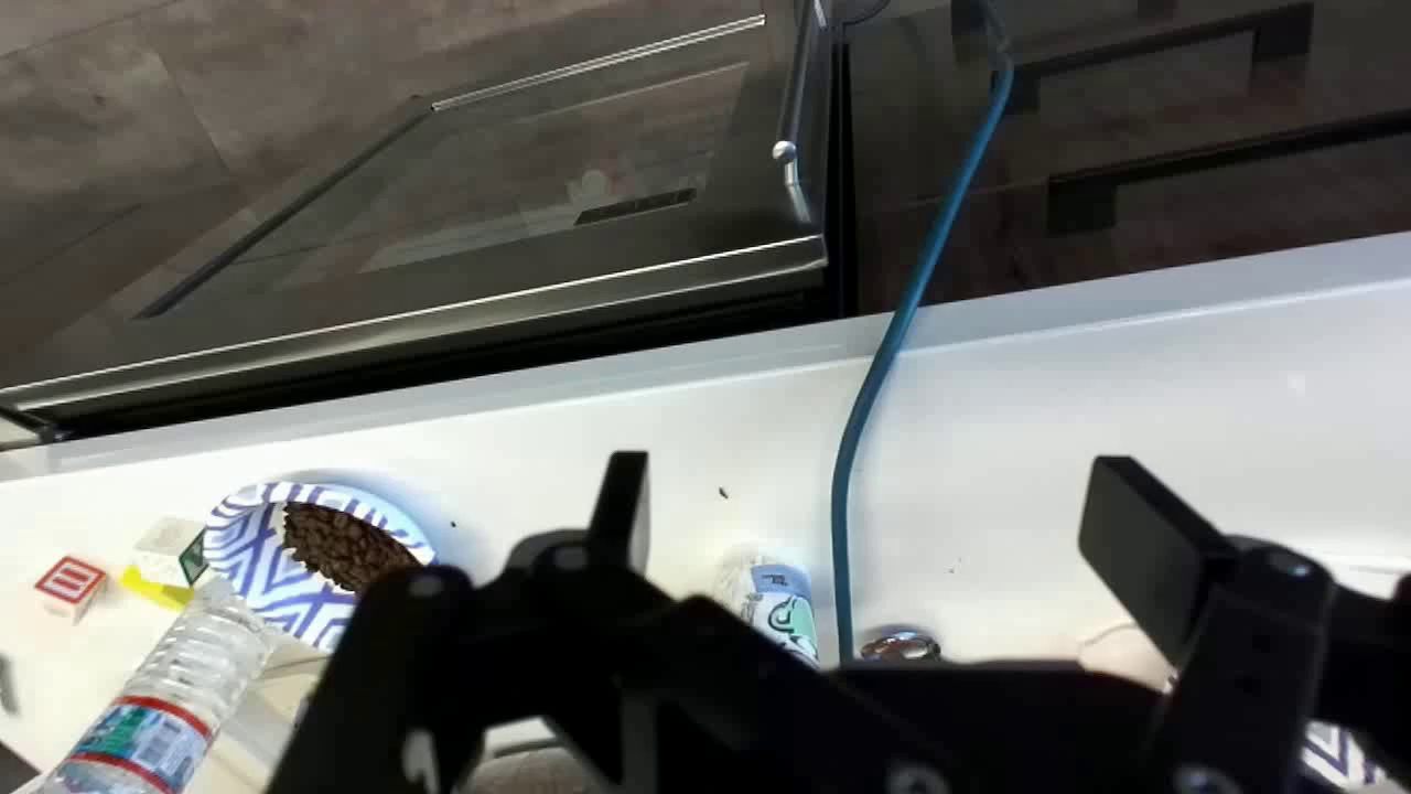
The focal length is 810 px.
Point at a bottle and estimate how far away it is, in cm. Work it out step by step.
Location: (167, 700)
Edge pixels: (128, 680), (211, 747)
Size in the image = sqrt((211 - 128)^2 + (747 - 680)^2) = 107 px
Physical size ≈ 6.3 cm
Distance = focal length * physical size / size in the image = 810 * 6.3 / 107 = 47.7 cm
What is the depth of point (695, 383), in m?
0.406
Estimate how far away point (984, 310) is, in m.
0.380
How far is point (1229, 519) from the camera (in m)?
0.411
